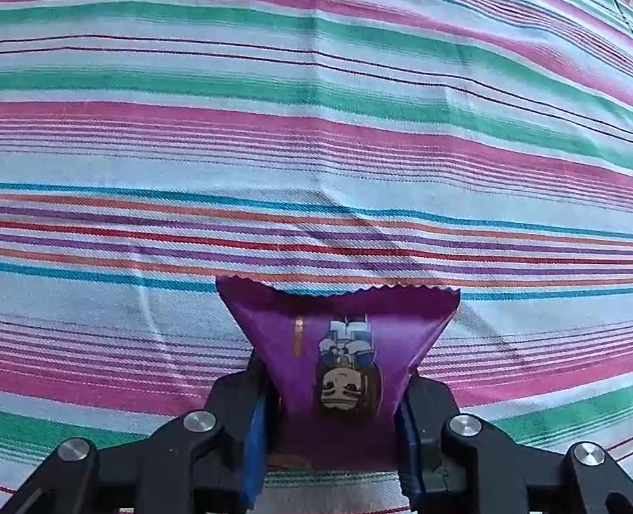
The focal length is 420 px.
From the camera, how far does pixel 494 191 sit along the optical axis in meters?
0.171

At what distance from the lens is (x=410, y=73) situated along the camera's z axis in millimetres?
185

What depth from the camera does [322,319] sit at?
84 mm

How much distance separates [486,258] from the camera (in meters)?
0.158

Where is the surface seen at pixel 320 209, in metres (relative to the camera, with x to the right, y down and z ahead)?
(0.001, -0.017, 0.150)

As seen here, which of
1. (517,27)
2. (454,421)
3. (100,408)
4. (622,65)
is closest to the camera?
(454,421)

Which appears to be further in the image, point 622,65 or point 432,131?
point 622,65

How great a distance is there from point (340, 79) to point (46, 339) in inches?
6.15

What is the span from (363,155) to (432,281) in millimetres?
56

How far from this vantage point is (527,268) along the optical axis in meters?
0.161

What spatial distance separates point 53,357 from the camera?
113 millimetres

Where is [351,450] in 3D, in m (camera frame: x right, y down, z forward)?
(0.007, 0.040, 0.081)

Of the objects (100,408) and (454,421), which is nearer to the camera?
(454,421)

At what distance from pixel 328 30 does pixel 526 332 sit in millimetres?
165

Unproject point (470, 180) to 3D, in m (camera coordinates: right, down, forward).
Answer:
(0.067, -0.032, 0.170)

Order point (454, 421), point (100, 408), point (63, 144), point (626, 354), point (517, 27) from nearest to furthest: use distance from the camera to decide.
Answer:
point (454, 421) → point (100, 408) → point (63, 144) → point (626, 354) → point (517, 27)

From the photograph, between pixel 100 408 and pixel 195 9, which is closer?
pixel 100 408

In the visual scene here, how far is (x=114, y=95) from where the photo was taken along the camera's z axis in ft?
0.486

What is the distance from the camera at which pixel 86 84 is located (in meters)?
0.147

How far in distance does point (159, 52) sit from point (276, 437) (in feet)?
0.525

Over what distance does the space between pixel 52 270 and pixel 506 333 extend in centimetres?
16.6

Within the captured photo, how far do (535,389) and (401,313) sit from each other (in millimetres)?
96

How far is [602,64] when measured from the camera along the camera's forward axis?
24.1 centimetres
